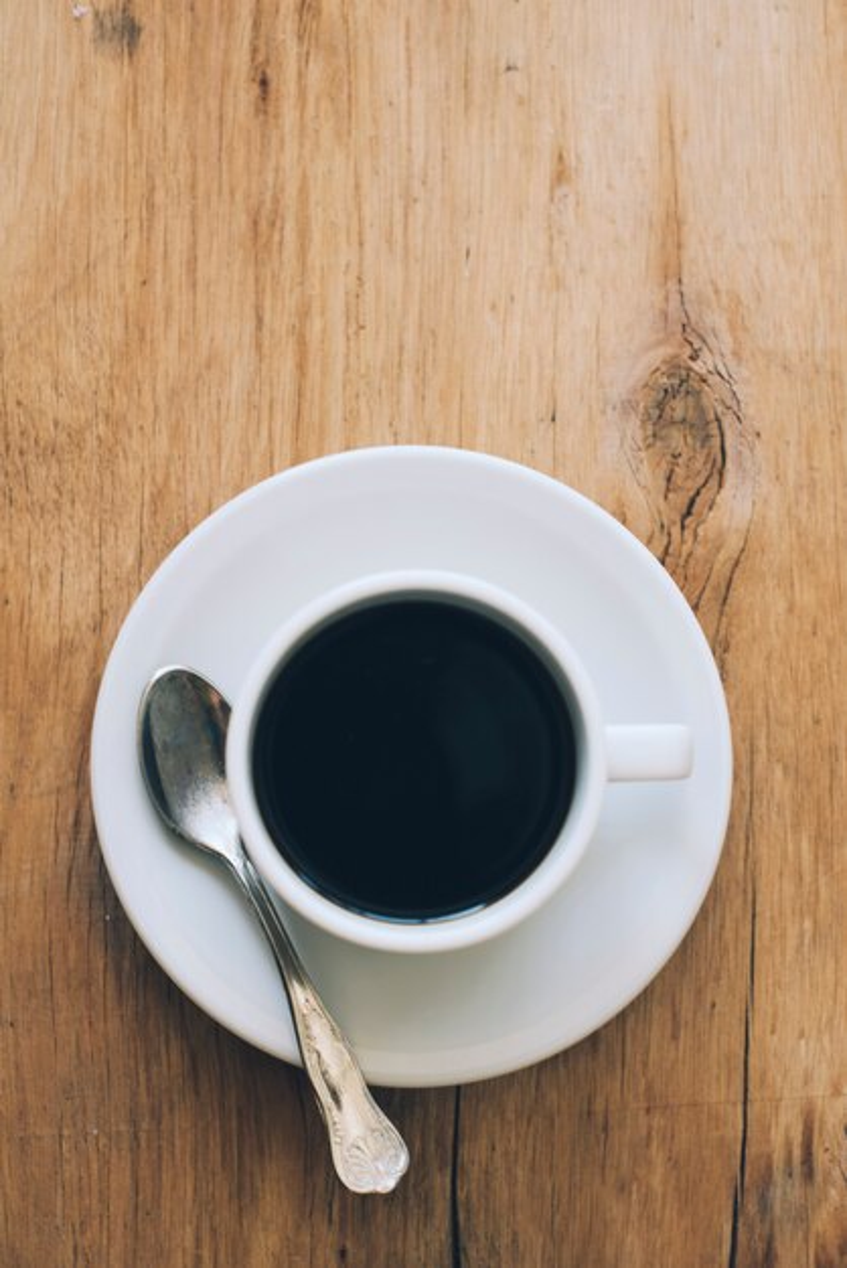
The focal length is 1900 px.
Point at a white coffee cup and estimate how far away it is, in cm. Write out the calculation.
Position in the image: (576, 825)
Edges: (232, 784), (689, 740)
Apparent span = √((689 - 232)² + (784 - 740)²) = 459 px
Actual span ≈ 10.2 cm
Distance = focal length · actual span / apparent span = 1900 · 10.2 / 459 = 42.2 cm
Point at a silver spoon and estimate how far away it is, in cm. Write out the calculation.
Position in the image: (215, 831)
Edges: (155, 677), (386, 1192)
Apparent span = √((386 - 155)² + (1192 - 677)²) = 564 px
Actual span ≈ 13.4 cm
Distance = focal length · actual span / apparent span = 1900 · 13.4 / 564 = 45.1 cm
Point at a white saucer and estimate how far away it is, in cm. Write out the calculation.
Position in the image: (633, 825)
Edges: (323, 460), (529, 1062)
Apparent span = √((529 - 323)² + (1062 - 460)²) = 636 px
Actual span ≈ 15.1 cm
Distance = focal length · actual span / apparent span = 1900 · 15.1 / 636 = 45.1 cm
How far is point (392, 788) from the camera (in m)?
0.448
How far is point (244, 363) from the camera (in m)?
0.500
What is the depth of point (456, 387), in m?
0.502
